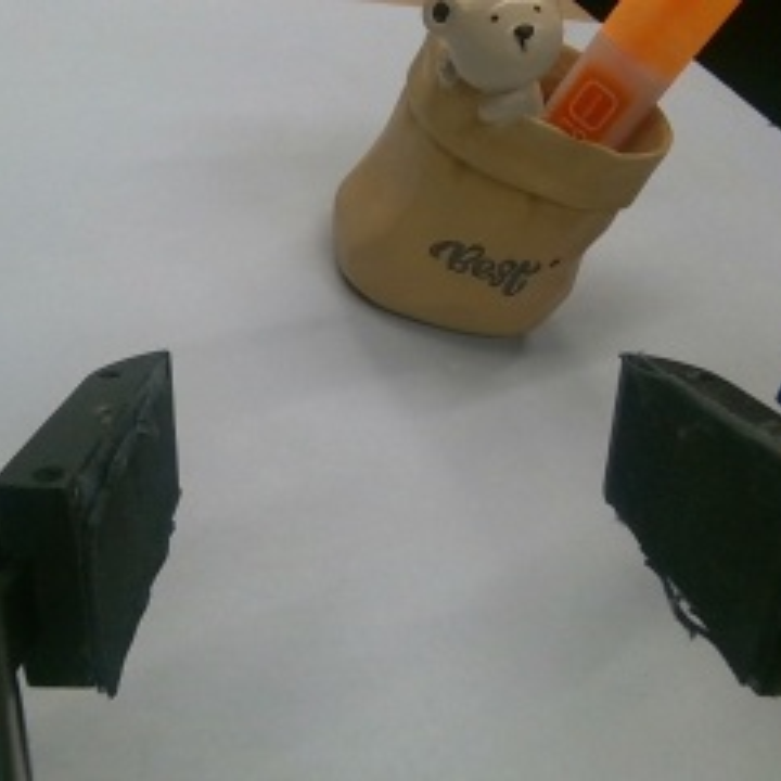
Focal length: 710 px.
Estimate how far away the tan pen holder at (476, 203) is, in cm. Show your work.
True size ≈ 7.0 cm
Opposite edges: (384, 129), (584, 246)
Size in the image = √((584 − 384)² + (246 − 129)²) = 232 px
Distance from the camera = focal length × true size ÷ size in the image = 710 × 7.0 ÷ 232 = 21.4 cm
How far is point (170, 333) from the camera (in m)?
0.20
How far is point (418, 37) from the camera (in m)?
0.40
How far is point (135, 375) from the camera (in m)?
0.09
